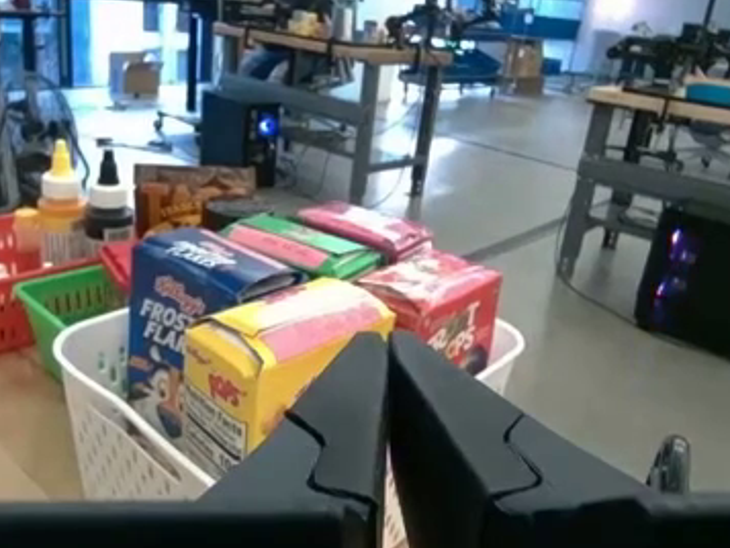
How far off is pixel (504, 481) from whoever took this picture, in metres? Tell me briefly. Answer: Depth: 0.06m.
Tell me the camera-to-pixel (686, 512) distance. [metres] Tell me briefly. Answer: Approximately 0.04m.
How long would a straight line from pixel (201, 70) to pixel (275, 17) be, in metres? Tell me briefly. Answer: It comes to 1.13m.
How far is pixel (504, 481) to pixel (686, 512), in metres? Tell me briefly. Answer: Around 0.03m.
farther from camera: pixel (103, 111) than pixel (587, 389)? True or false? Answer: True.
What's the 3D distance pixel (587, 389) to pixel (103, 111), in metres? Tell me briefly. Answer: 2.72m or so.
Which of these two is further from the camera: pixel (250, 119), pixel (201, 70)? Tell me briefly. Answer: Pixel (201, 70).
